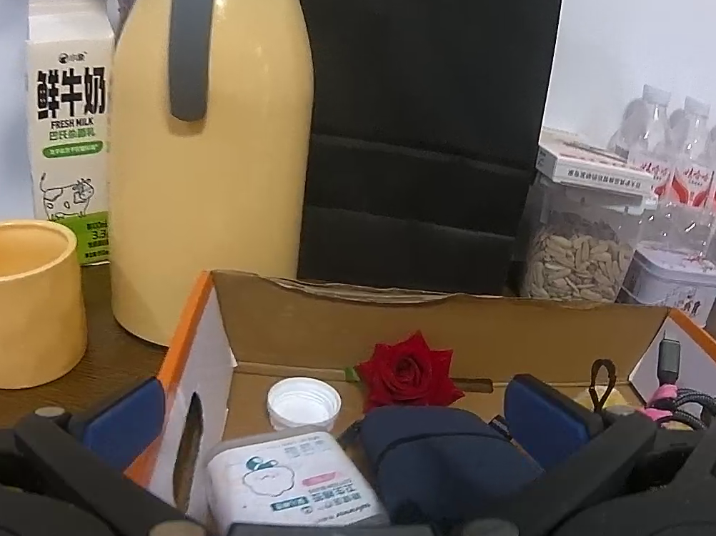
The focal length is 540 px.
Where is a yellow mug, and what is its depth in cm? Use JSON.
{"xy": [11, 277], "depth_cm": 25.5}
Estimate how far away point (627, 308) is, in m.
0.329
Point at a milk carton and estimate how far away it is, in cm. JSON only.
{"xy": [71, 33], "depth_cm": 36.2}
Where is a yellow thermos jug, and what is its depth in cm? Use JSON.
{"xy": [209, 120], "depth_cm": 28.9}
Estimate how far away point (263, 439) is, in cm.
22.7
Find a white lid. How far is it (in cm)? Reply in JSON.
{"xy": [296, 400], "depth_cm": 29.0}
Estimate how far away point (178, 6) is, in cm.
23.4
